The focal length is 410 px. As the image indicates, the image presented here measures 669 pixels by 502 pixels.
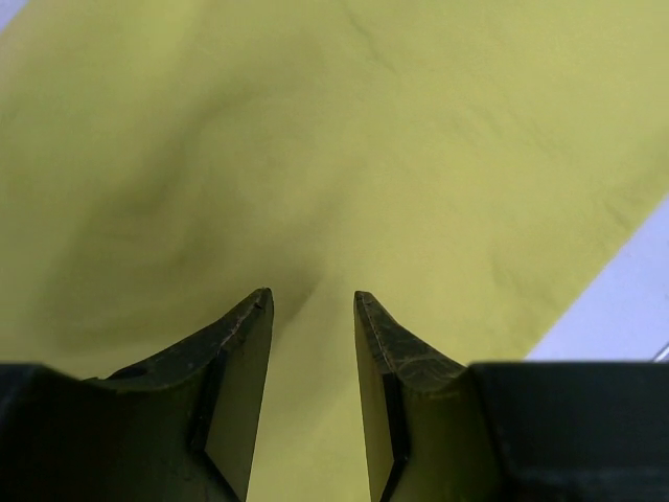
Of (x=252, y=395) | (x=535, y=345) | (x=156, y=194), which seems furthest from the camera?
(x=535, y=345)

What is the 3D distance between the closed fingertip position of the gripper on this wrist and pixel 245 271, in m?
0.029

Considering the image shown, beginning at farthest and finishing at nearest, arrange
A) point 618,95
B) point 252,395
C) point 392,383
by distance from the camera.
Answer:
point 618,95, point 252,395, point 392,383

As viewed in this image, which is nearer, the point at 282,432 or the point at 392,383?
the point at 392,383

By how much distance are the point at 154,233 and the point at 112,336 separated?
4.6 cm

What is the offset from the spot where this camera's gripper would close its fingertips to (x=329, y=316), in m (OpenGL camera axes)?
(0.007, -0.010, -0.027)

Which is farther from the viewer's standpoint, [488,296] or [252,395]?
[488,296]

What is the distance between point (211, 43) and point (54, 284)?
0.100 metres

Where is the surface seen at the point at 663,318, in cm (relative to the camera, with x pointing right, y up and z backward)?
(20.8, -3.9, -25.1)

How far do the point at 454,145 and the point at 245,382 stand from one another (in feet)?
0.396

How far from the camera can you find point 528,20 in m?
0.154

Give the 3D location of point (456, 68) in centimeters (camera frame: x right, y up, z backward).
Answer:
(4.9, 7.0, -15.3)

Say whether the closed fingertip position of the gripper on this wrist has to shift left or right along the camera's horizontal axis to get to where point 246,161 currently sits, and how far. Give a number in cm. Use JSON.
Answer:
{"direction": "left", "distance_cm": 2.3}

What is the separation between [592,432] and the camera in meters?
0.031

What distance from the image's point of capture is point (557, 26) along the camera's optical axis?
159 millimetres

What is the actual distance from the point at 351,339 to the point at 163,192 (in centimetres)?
10.0

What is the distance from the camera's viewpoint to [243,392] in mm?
103

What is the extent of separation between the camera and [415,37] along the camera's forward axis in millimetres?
146

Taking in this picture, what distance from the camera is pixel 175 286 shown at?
155 millimetres

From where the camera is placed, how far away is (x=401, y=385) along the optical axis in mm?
65

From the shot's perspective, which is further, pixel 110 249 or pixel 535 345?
pixel 535 345

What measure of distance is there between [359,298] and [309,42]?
0.087 meters

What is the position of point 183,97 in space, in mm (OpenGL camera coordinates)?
(-46, 51, -132)

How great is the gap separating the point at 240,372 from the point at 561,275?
177 mm

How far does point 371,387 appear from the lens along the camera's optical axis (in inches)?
3.43

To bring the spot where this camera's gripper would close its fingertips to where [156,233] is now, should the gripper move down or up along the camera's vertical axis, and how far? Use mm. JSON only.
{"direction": "up", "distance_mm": 24}

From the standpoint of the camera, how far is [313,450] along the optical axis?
207 mm
